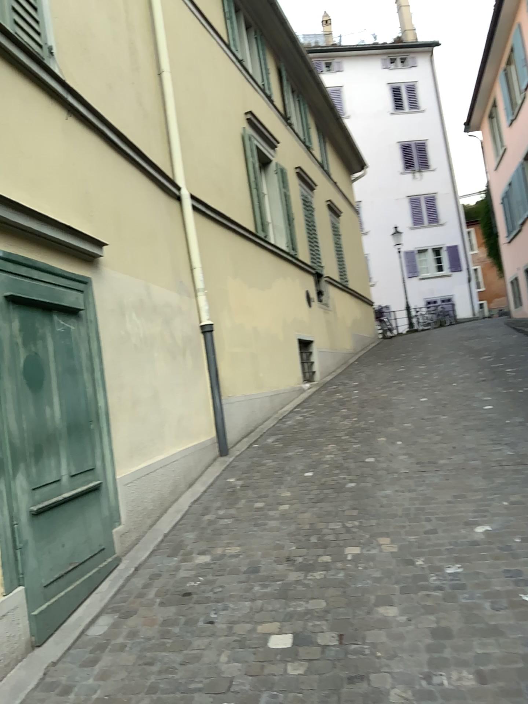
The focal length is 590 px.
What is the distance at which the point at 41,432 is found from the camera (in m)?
3.10

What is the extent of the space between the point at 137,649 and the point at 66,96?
3413 millimetres

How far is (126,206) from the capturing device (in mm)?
4770

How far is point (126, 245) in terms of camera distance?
183 inches

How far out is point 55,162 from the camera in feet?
12.1

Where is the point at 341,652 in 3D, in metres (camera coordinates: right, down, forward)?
(0.32, 1.28, 2.49)

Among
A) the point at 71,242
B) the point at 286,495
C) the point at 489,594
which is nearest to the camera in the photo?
the point at 489,594

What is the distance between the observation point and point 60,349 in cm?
341

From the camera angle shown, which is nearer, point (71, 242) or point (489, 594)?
point (489, 594)

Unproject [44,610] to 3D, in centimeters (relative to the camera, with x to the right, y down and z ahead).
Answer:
(-108, 128, 289)

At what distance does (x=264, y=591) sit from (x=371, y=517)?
3.68 ft

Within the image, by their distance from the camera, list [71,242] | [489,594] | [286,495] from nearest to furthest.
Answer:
[489,594]
[71,242]
[286,495]

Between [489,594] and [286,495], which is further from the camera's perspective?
[286,495]

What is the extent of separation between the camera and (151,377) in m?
4.75

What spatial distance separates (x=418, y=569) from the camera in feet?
10.2

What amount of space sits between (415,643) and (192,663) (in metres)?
0.96

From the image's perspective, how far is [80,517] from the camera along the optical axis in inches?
132

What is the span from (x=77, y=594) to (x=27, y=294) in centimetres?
163

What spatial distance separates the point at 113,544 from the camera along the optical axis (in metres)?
3.68

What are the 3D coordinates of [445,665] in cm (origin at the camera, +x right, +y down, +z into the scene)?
(71, 124, 231)

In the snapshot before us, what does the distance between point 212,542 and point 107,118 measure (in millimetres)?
3421

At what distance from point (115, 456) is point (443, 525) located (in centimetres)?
215
